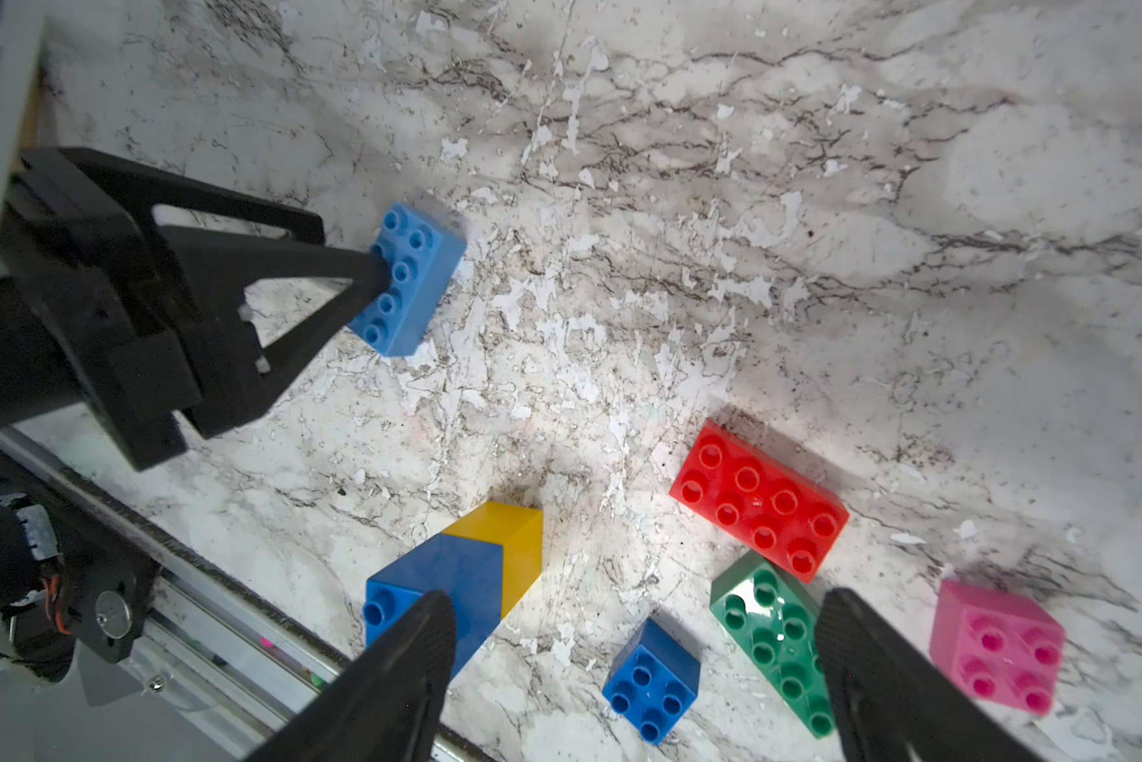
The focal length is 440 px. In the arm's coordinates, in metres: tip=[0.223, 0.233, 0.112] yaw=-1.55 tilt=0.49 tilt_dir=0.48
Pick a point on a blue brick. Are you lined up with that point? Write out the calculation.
Blue brick: at (456, 565)
Spot straight below the gripper: (675, 495)
Gap right in the picture ≈ -0.077 m
Gap up in the picture ≈ -0.020 m
Picture right, in the arm's axes = (cos(yaw), sin(yaw)) = (cos(-1.55), sin(-1.55)) = (0.021, -1.000)
Picture up, in the arm's axes = (-sin(yaw), cos(yaw)) = (1.000, 0.021)
Move = gap right * picture right + gap up * picture up = -0.077 * (0.021, -1.000) + (-0.020) * (1.000, 0.021) = (-0.022, 0.077) m
Target = tip + move = (0.223, 0.233) + (-0.022, 0.077) = (0.201, 0.310) m
Distance to move = sqrt((-0.022)^2 + 0.077^2) = 0.080 m
Lined up (within 0.02 m)? 0.080 >= 0.02, so no
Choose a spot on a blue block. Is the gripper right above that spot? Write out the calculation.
Blue block: at (421, 252)
Spot straight below the gripper: (675, 495)
Gap right in the picture ≈ -0.114 m
Gap up in the picture ≈ 0.096 m
Picture right, in the arm's axes = (cos(yaw), sin(yaw)) = (cos(-1.55), sin(-1.55)) = (0.021, -1.000)
Picture up, in the arm's axes = (-sin(yaw), cos(yaw)) = (1.000, 0.021)
Move = gap right * picture right + gap up * picture up = -0.114 * (0.021, -1.000) + 0.096 * (1.000, 0.021) = (0.094, 0.116) m
Target = tip + move = (0.223, 0.233) + (0.094, 0.116) = (0.317, 0.349) m
Distance to move = sqrt(0.094^2 + 0.116^2) = 0.149 m
Lined up (within 0.02 m)? 0.149 >= 0.02, so no
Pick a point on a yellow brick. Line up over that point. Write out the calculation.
Yellow brick: at (508, 525)
Spot straight below the gripper: (675, 495)
Gap right in the picture ≈ -0.076 m
Gap up in the picture ≈ -0.019 m
Picture right, in the arm's axes = (cos(yaw), sin(yaw)) = (cos(-1.55), sin(-1.55)) = (0.021, -1.000)
Picture up, in the arm's axes = (-sin(yaw), cos(yaw)) = (1.000, 0.021)
Move = gap right * picture right + gap up * picture up = -0.076 * (0.021, -1.000) + (-0.019) * (1.000, 0.021) = (-0.021, 0.076) m
Target = tip + move = (0.223, 0.233) + (-0.021, 0.076) = (0.202, 0.309) m
Distance to move = sqrt((-0.021)^2 + 0.076^2) = 0.079 m
Lined up before the move (within 0.02 m)? 0.079 >= 0.02, so no
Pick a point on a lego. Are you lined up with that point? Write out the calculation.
Lego: at (785, 516)
Spot straight below the gripper: (675, 495)
Gap right in the picture ≈ 0.043 m
Gap up in the picture ≈ -0.006 m
Picture right, in the arm's axes = (cos(yaw), sin(yaw)) = (cos(-1.55), sin(-1.55)) = (0.021, -1.000)
Picture up, in the arm's axes = (-sin(yaw), cos(yaw)) = (1.000, 0.021)
Move = gap right * picture right + gap up * picture up = 0.043 * (0.021, -1.000) + (-0.006) * (1.000, 0.021) = (-0.005, -0.043) m
Target = tip + move = (0.223, 0.233) + (-0.005, -0.043) = (0.218, 0.190) m
Distance to move = sqrt((-0.005)^2 + (-0.043)^2) = 0.043 m
Lined up (within 0.02 m)? 0.043 >= 0.02, so no
